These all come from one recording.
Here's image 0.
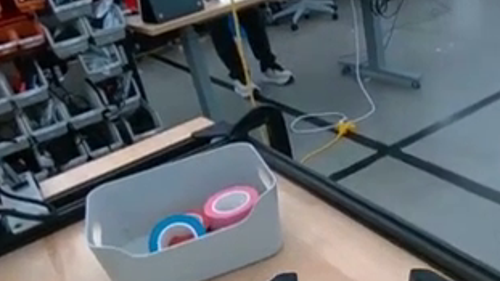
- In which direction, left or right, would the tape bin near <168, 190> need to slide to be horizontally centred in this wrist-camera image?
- Right.
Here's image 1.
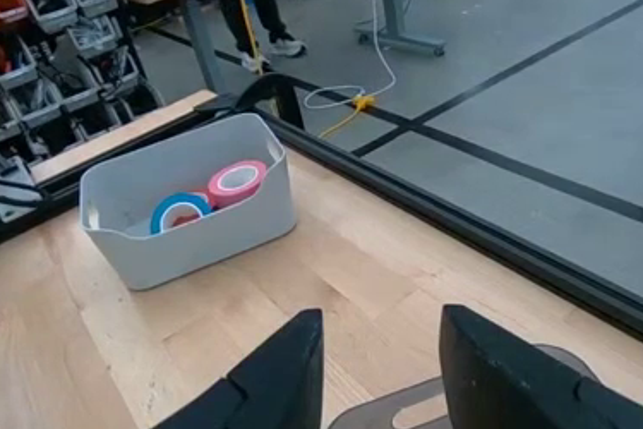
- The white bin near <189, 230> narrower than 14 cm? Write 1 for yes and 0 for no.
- 0
